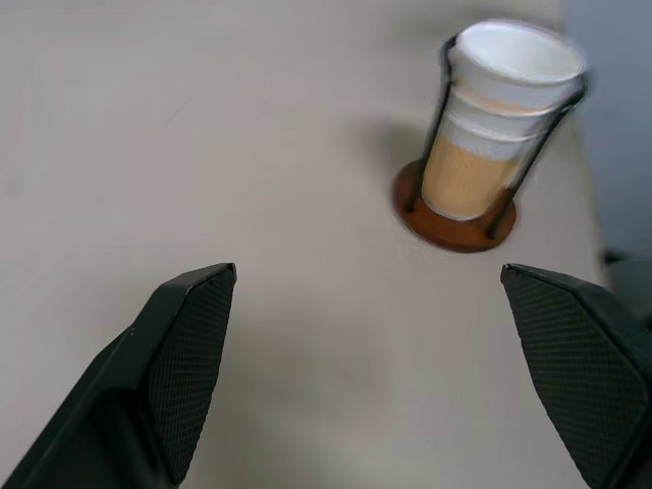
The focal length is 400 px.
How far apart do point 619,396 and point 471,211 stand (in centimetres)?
25.9

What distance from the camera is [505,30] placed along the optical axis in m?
0.25

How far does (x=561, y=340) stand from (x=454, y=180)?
0.23m

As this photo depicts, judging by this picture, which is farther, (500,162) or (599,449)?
(500,162)

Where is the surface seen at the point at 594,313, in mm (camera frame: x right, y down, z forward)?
(47, 12, 69)

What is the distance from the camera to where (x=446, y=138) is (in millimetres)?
271

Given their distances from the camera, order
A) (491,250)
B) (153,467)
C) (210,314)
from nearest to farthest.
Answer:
(153,467) < (210,314) < (491,250)

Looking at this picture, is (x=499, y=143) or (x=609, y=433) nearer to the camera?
(x=609, y=433)

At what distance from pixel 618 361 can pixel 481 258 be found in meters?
0.25

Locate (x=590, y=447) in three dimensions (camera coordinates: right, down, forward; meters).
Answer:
(0.046, 0.035, 0.069)

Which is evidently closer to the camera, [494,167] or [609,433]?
[609,433]

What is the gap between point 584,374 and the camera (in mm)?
70

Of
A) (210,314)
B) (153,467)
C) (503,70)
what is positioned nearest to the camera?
(153,467)

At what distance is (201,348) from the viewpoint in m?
0.08

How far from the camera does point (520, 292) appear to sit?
0.313ft

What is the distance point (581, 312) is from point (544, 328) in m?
0.01

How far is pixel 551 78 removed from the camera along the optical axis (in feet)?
0.72

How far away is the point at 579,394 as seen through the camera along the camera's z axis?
0.07m

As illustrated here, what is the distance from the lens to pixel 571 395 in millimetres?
75

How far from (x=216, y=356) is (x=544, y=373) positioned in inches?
2.78

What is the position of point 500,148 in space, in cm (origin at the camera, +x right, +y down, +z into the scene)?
(11.2, -6.3, 25.8)

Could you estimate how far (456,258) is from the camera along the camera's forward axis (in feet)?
0.97
